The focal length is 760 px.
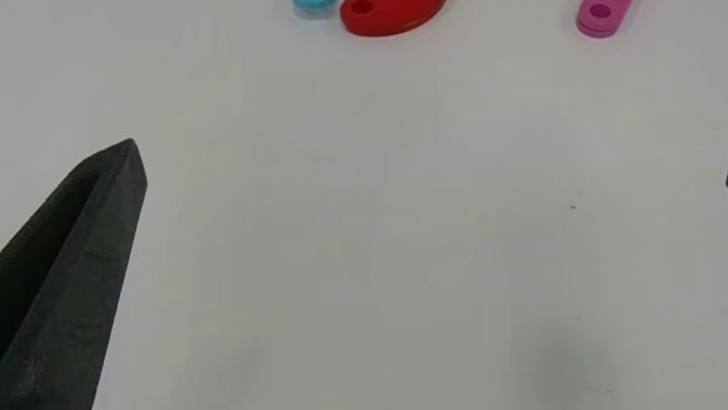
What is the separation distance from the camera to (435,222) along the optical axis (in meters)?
0.263

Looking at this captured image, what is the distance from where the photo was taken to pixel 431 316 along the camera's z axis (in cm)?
24.2

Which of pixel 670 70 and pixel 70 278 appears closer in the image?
pixel 70 278

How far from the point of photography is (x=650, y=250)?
0.820ft

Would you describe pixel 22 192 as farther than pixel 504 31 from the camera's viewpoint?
No

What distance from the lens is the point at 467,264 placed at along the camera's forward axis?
0.827 feet

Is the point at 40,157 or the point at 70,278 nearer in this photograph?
the point at 70,278

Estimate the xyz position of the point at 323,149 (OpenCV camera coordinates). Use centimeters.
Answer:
(-1.5, -2.1, 28.6)

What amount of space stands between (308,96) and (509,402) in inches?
5.69

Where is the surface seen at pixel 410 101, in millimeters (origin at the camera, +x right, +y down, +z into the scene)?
(19, -40, 298)

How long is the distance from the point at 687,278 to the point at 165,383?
0.168m

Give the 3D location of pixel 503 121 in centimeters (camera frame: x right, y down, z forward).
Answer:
(5.4, -3.2, 28.8)

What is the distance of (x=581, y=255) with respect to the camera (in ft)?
0.823

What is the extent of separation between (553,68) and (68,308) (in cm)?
24.8

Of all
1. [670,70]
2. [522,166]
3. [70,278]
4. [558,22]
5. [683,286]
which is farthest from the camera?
[558,22]

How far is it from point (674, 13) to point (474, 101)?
10.1 centimetres

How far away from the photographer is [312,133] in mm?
291

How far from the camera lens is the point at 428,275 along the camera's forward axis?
0.822 feet

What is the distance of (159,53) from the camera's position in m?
0.325

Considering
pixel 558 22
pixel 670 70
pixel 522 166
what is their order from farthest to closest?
pixel 558 22 → pixel 670 70 → pixel 522 166

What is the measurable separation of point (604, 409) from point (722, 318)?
50 millimetres

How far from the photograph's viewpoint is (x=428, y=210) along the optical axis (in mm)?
266
